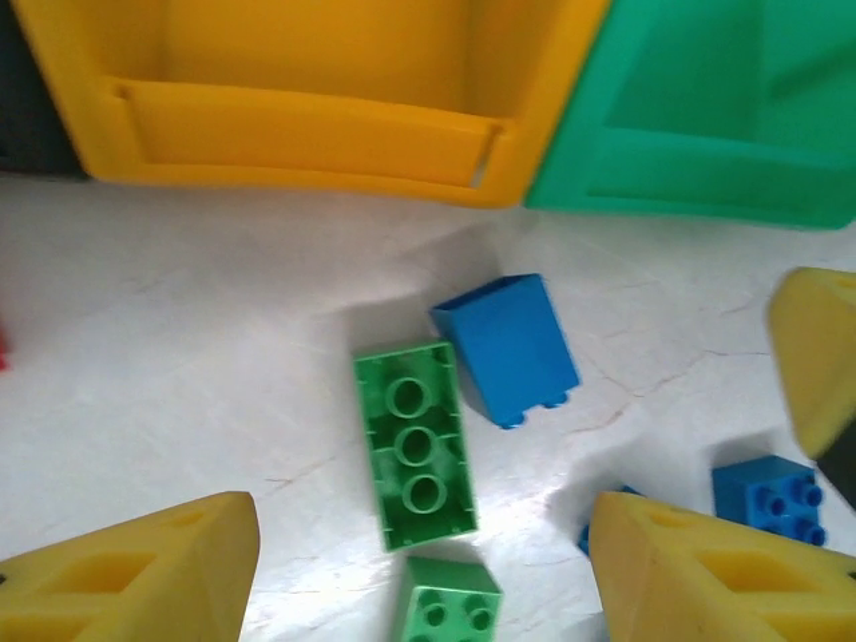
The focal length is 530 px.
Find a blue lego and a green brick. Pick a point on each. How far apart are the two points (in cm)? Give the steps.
Blue lego: at (503, 331), depth ≈ 16.1 cm
Green brick: at (405, 387), depth ≈ 17.5 cm
Difference in the image plane ≈ 3.6 cm
Depth difference = 17.5 - 16.1 = 1.4 cm
Total distance = √(difference in the image plane² + depth difference²) = √(3.6² + 1.4²) = 3.9 cm
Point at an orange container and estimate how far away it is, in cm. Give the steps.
Position in the image: (430, 134)
Edges: (56, 102), (565, 102)
Apparent span = 565 - 56 = 509 px
True span ≈ 12.1 cm
Distance = focal length × true span / apparent span = 530 × 12.1 / 509 = 12.6 cm
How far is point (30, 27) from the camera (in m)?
0.107
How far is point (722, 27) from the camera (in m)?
0.201
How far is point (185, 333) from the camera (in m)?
0.173
